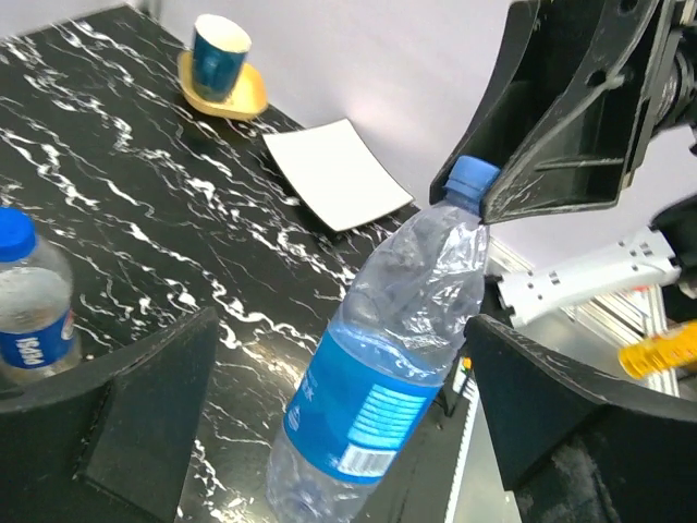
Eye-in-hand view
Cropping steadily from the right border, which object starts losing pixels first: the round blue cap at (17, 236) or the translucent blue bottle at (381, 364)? the translucent blue bottle
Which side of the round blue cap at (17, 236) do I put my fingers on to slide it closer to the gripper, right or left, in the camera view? left
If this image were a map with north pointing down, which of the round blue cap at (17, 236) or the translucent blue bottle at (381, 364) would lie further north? the translucent blue bottle
